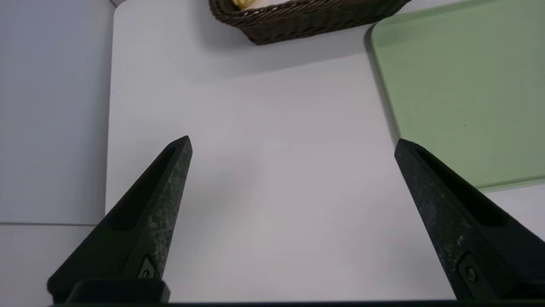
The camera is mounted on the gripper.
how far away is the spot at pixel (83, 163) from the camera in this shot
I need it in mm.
413
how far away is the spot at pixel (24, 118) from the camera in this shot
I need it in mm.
332
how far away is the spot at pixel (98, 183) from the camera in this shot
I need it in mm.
438
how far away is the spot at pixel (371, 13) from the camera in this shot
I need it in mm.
384
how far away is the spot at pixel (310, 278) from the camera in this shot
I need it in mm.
335
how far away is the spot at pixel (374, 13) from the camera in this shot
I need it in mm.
386
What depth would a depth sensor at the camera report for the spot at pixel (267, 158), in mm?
386
